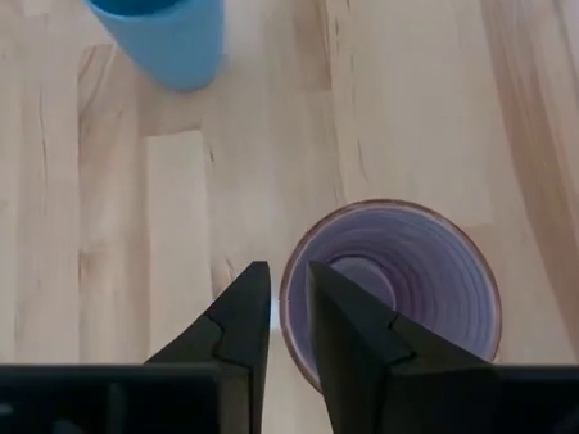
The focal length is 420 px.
To aim at the blue mug, where should the TCP go, across and up or down, in cm? Format: JSON Count left and up as positive. Answer: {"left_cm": 4.9, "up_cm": 7.1}
How far ahead of your fingertips is the blue mug, counting only the way the gripper faces, in cm? Format: JSON Answer: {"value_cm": 14.1}
